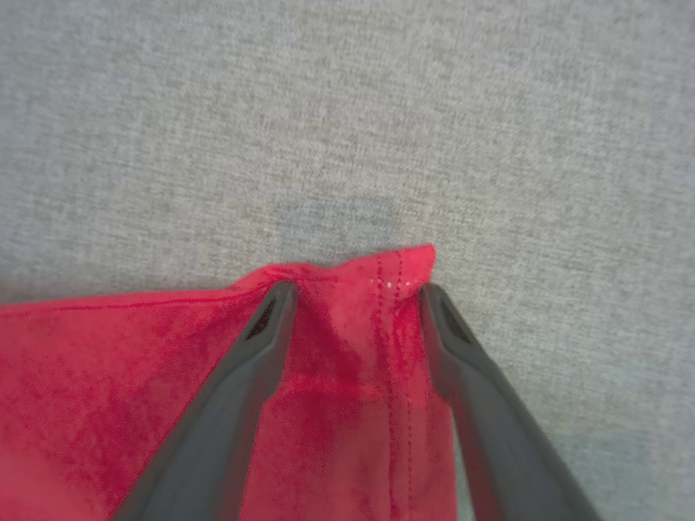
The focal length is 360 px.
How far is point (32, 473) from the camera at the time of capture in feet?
0.350

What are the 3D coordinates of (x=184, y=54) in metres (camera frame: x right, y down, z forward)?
(-0.045, -0.056, 0.095)

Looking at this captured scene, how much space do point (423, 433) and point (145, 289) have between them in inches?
3.56

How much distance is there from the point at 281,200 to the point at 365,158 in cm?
2.5

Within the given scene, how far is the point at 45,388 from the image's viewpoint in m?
0.103

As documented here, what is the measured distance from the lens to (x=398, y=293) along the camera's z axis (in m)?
0.099

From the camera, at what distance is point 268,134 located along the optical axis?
96mm

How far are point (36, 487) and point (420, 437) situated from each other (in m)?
0.123

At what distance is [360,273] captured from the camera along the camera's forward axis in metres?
0.099

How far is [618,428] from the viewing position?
0.103 meters

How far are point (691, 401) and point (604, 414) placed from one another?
0.088 feet

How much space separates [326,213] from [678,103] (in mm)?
101

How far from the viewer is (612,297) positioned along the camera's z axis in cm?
9.9

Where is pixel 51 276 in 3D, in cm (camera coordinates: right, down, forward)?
(-8.6, 0.5, 10.0)

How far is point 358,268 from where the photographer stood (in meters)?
0.098

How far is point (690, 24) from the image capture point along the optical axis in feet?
0.307

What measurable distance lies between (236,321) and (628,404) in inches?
4.56

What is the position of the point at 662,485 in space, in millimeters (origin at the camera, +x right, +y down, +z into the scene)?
(96, 69, 105)
